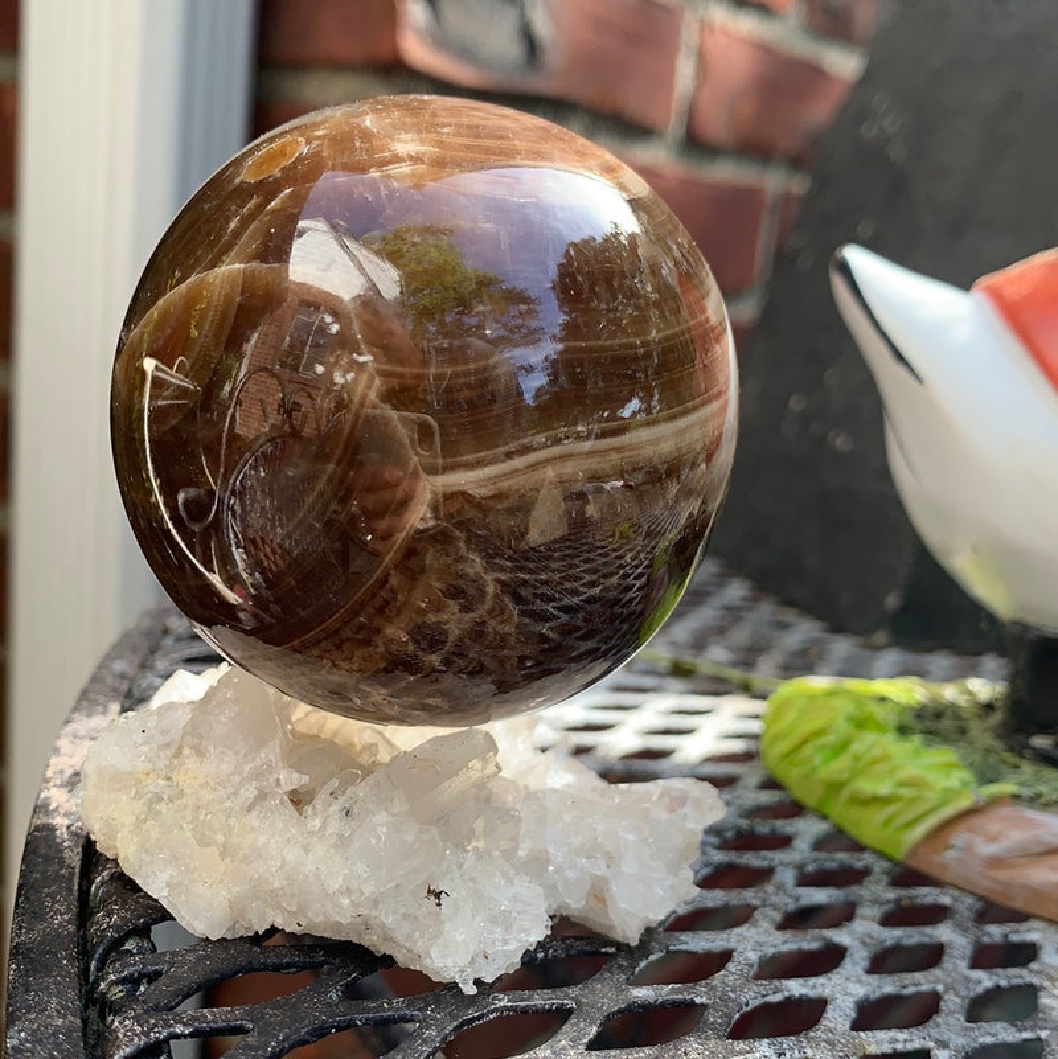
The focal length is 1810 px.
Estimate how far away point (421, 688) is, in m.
0.226
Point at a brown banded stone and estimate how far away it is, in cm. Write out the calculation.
Position in the image: (425, 409)
Opposite edges: (414, 97), (435, 721)
Span in the image = √((435 − 414)² + (721 − 97)²) = 624 px
Real span ≈ 7.5 cm
Distance from the camera = focal length × real span / span in the image = 1810 × 7.5 / 624 = 21.8 cm
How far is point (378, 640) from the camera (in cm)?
22.0
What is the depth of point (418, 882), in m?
0.227
